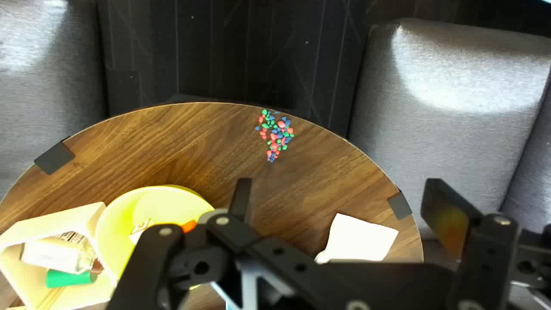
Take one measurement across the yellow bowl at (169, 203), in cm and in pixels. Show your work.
Actual span ≈ 15.5 cm
Edge pixels: (98, 255), (185, 187)
Span in the image = √((185 - 98)² + (255 - 187)²) = 110 px
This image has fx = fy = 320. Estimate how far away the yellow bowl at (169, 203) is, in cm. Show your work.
Distance = focal length × actual span / span in the image = 320 × 15.5 / 110 = 45.1 cm
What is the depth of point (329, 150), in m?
0.480
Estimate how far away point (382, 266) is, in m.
0.094
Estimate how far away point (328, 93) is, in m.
1.496
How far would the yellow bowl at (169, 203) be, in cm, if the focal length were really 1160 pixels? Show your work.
Distance = focal length × actual span / span in the image = 1160 × 15.5 / 110 = 163.5 cm
